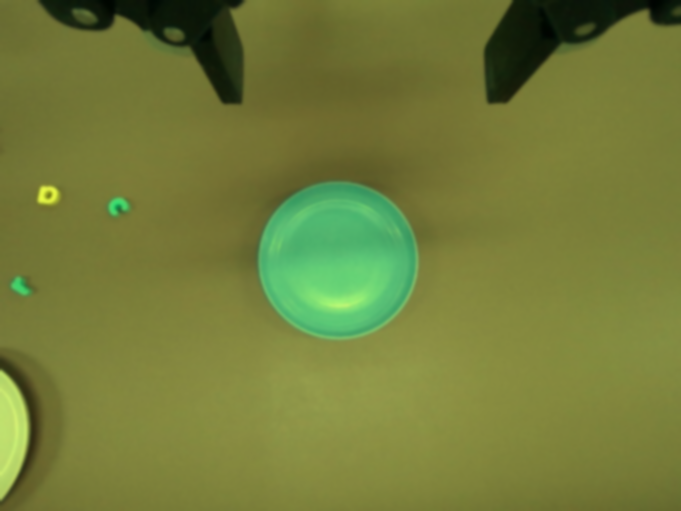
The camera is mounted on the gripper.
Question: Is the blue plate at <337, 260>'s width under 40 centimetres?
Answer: Yes

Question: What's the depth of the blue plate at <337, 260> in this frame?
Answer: Around 52.3 centimetres

